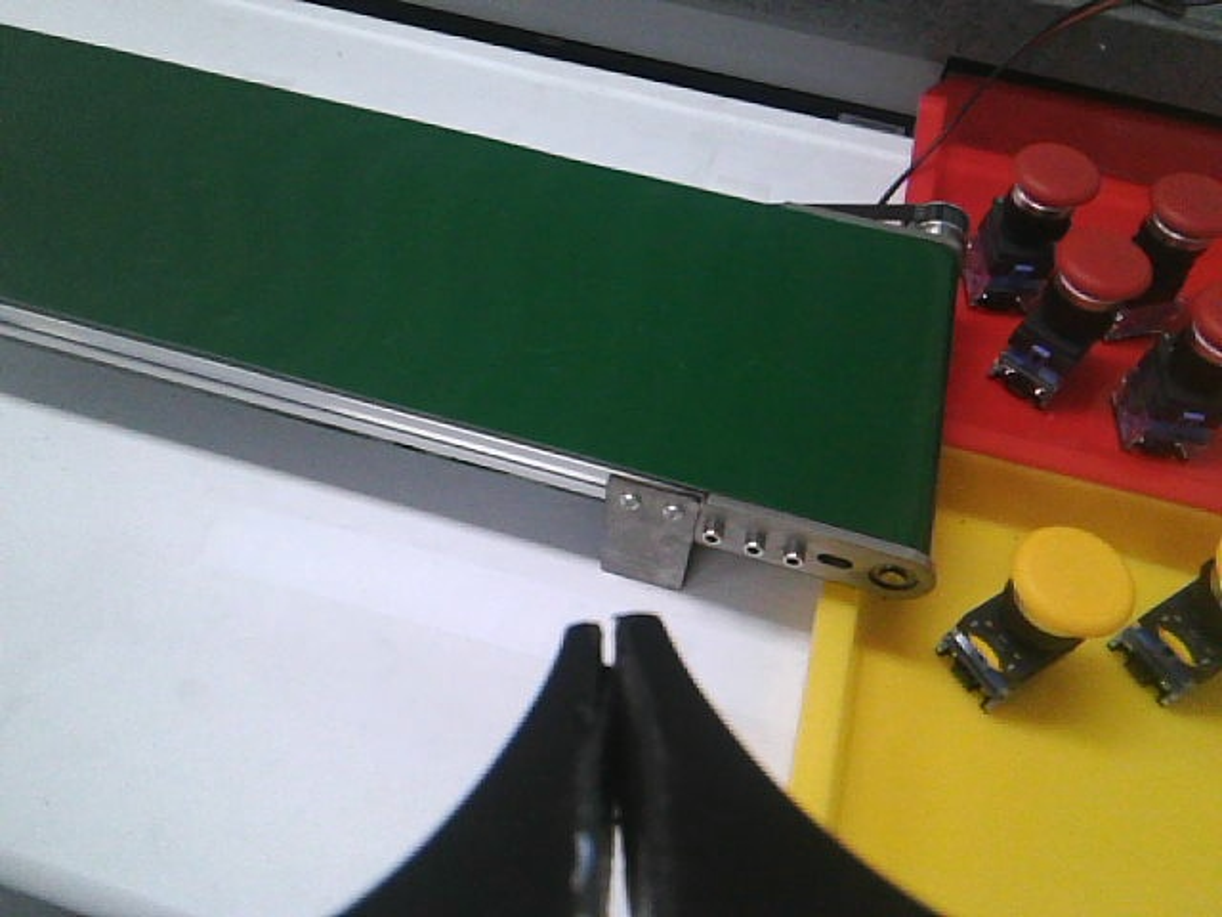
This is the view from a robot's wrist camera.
Euclidean distance the red button located at (1058, 176) to the yellow tray located at (1072, 801)	0.254 m
Euclidean distance the red tray located at (1135, 144) to the yellow button located at (1072, 577)	0.322 m
nearer to lens (the red tray located at (1135, 144) / the yellow button located at (1072, 577))	The yellow button
